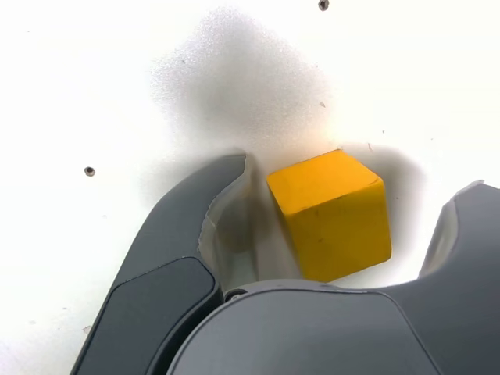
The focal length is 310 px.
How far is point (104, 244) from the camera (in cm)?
15.0
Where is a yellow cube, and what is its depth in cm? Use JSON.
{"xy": [332, 214], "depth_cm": 11.9}
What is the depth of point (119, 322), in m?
0.063
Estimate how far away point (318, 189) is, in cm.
12.4
